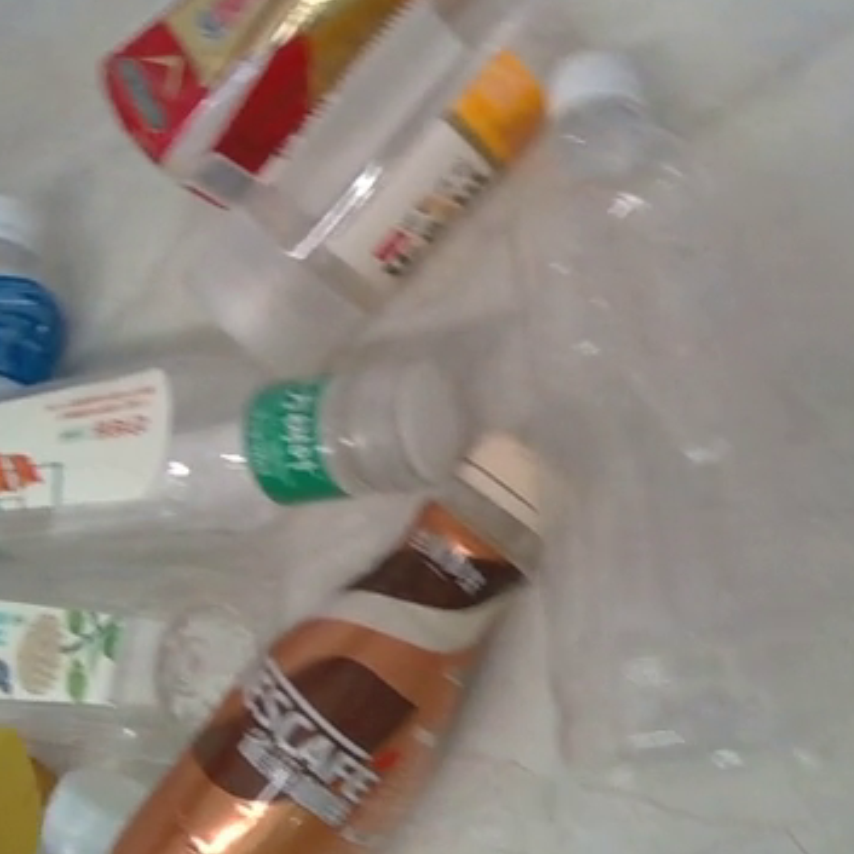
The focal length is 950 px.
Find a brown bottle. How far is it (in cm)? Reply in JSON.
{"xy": [335, 748], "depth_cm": 24.2}
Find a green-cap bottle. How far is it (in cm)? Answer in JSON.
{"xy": [296, 441], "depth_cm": 28.4}
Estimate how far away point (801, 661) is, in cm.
24.3
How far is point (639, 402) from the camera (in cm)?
28.6
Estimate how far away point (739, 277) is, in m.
0.28
